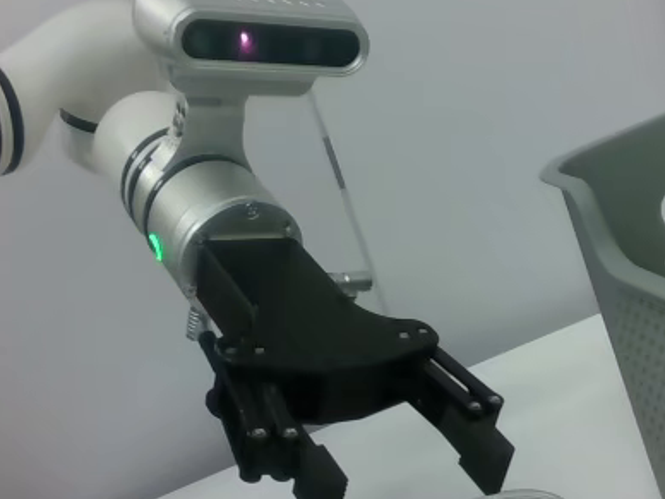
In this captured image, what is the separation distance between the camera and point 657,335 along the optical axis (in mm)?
428

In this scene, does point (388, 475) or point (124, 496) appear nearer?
point (388, 475)

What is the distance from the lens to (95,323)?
2.640 ft

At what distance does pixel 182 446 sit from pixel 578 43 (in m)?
0.451

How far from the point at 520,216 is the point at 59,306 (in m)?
0.373

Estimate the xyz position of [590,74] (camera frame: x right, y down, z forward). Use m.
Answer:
(0.207, -0.140, 0.834)

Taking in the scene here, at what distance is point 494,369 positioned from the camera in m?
0.780

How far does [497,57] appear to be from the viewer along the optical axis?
2.697 ft

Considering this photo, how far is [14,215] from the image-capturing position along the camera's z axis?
0.777 m

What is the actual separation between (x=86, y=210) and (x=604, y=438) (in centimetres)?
41.2

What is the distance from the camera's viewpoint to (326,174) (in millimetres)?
821

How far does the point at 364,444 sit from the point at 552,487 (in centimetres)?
17.7

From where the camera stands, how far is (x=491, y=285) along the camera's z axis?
2.818 feet

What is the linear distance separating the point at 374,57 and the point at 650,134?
12.61 inches

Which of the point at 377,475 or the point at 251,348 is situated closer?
the point at 251,348

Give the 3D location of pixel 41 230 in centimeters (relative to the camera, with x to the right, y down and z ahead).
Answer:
(-21.7, -1.4, 78.4)

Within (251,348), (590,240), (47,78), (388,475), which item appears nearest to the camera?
(251,348)

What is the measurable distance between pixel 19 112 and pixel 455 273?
421mm

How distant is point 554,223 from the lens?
85.6 centimetres

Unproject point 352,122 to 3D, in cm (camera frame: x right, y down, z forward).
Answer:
(1.6, -10.0, 81.6)

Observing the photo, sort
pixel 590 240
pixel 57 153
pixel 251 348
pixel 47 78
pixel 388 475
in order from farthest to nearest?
pixel 57 153
pixel 388 475
pixel 47 78
pixel 590 240
pixel 251 348

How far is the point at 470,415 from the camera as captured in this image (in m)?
0.401

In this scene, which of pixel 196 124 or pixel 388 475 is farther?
pixel 388 475
